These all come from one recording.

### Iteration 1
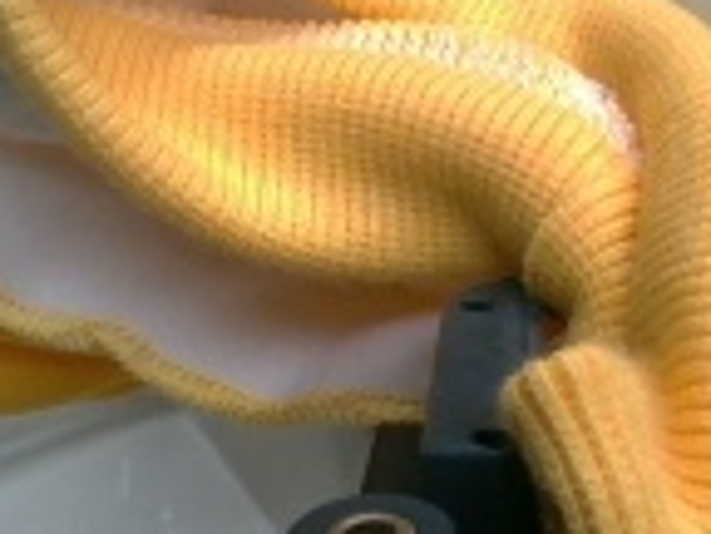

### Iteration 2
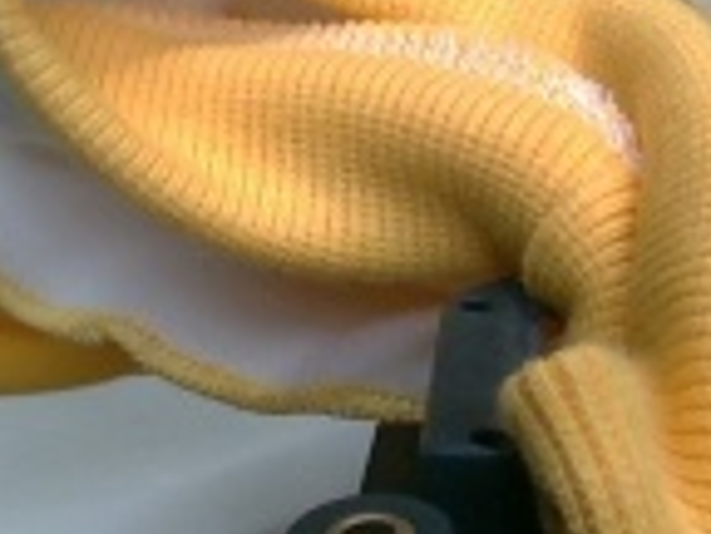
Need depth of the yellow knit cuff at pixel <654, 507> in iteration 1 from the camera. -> 7.2 cm
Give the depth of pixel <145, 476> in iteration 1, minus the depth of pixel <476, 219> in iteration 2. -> 22.5 cm
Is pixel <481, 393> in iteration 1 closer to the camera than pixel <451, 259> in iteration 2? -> Yes
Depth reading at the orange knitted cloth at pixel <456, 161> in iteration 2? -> 9.9 cm
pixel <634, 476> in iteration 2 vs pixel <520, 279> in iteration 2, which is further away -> Pixel <520, 279> in iteration 2
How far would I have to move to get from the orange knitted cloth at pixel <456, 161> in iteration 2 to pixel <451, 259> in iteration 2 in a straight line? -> 1.3 cm
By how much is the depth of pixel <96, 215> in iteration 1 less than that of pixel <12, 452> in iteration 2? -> 15.6 cm
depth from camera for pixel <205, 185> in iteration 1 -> 10.3 cm
